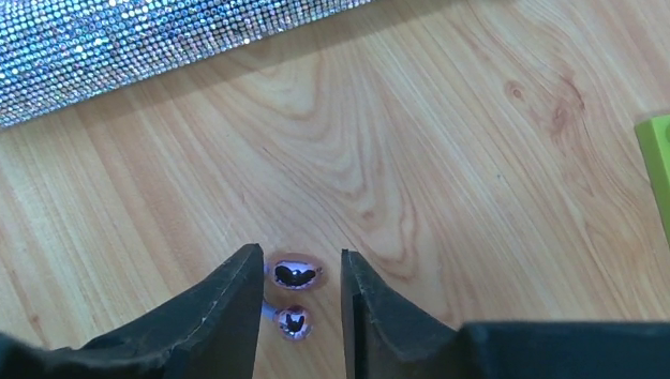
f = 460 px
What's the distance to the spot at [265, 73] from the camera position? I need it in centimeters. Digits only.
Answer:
18.0
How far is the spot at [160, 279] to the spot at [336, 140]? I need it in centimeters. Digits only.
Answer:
8.3
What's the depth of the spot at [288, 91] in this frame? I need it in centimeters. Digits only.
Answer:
17.8
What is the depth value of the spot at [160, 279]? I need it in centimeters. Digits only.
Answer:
16.6
